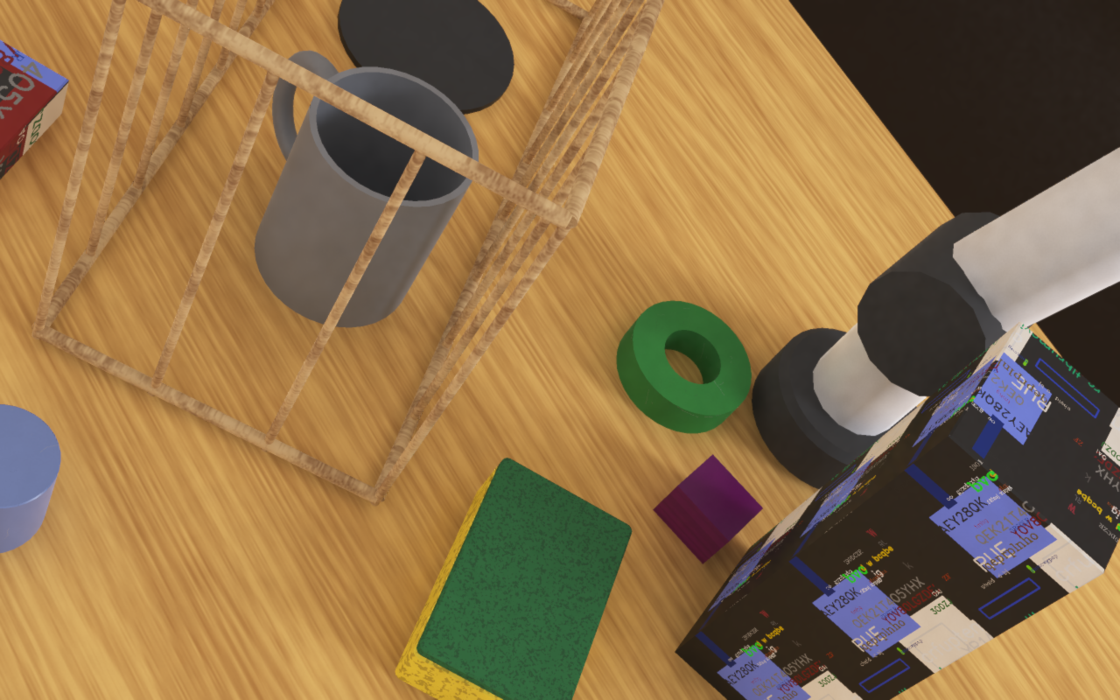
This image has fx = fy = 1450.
What's the z-distance of the mug @ 345,213 from the camera in cm? Number only. 61.3
depth of the box @ 926,538
(in cm) Number only. 53.4
Find the depth of the sponge @ 516,594. (in cm) Number only. 60.0
I'm wondering how far the box @ 926,538 is from the sponge @ 516,594. (in cm) Number only. 16.9
How far is the block @ 708,509 from me, looking through this camera in cm? Number only. 67.6
How far apart, point to point, are the spot at 935,116 and the spot at 815,621 in cm? Number only. 77.9
I'd like to know the distance between the mug @ 345,213 and the block @ 708,509. (in cm) Number only. 21.7
Ranking the spot at 682,534 and the spot at 58,234 by distance from the camera, which comes out farther? spot at 682,534
